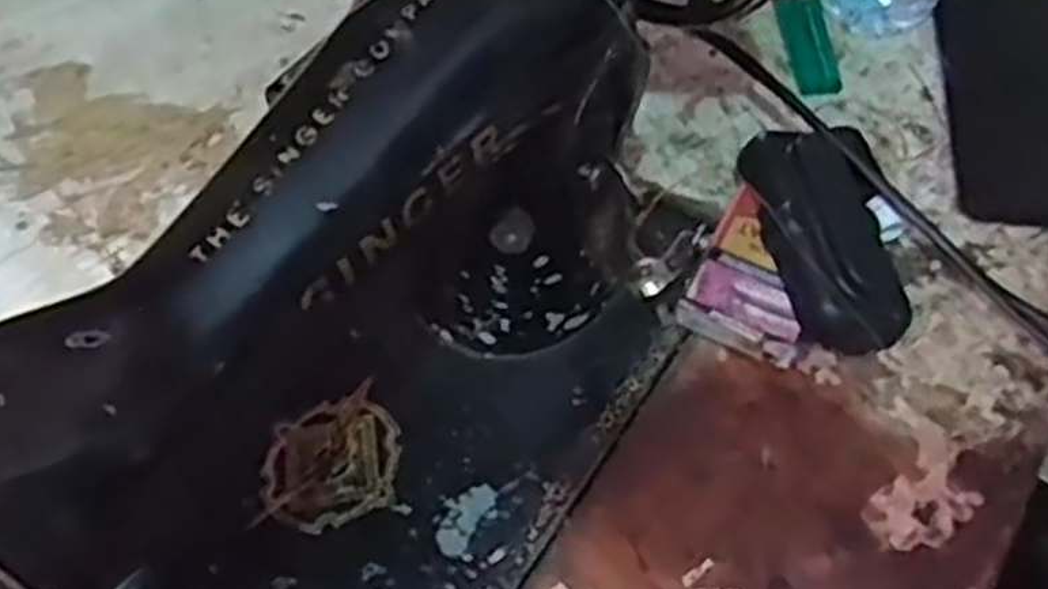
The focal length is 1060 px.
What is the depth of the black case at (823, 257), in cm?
46.9
